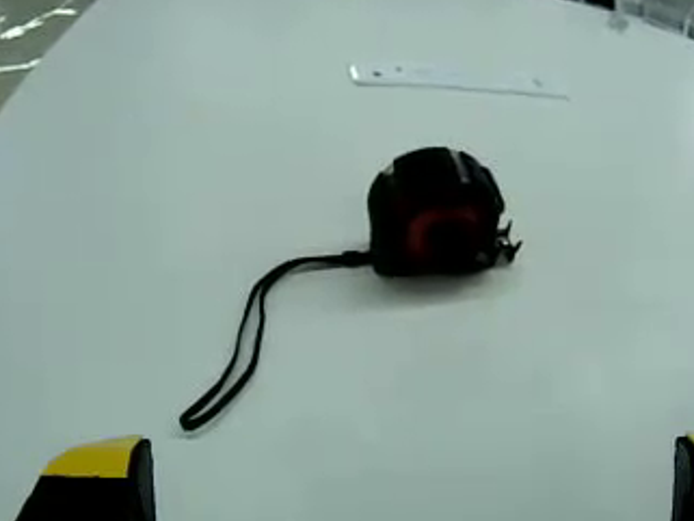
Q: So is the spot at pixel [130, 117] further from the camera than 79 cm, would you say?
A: Nope
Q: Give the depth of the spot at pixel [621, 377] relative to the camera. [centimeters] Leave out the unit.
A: 27.0
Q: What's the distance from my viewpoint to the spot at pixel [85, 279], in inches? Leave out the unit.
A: 11.6
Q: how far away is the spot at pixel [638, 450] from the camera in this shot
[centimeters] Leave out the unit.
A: 23.3
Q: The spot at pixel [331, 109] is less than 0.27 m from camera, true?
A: Nope
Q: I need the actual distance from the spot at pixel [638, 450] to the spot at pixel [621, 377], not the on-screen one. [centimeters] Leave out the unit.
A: 5.7
